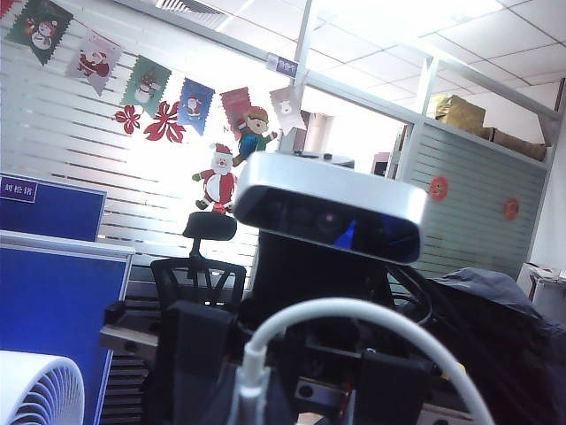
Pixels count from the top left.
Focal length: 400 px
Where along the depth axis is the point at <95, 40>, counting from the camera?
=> Approx. 1.72 m.
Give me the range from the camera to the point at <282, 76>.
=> Approx. 2.10 m.
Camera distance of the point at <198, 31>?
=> Approx. 1.90 m.
